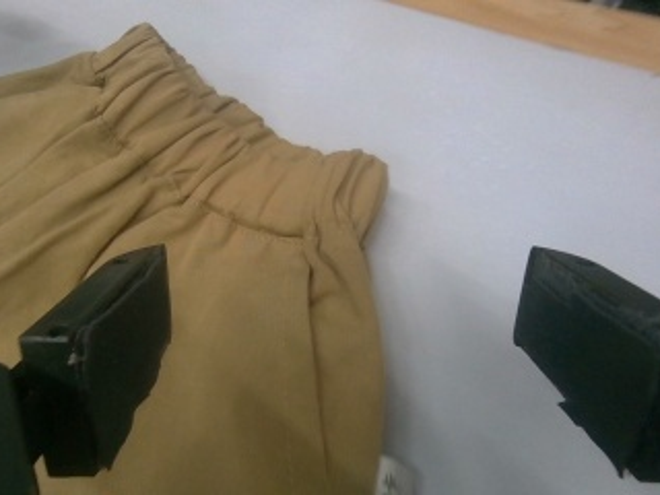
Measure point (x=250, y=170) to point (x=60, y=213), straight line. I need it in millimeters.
74 mm
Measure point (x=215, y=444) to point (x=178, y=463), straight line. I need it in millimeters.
12 mm
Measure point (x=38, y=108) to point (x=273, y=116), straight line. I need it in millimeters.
114 mm
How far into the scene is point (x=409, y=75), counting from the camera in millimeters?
232 mm
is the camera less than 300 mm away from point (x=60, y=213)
yes
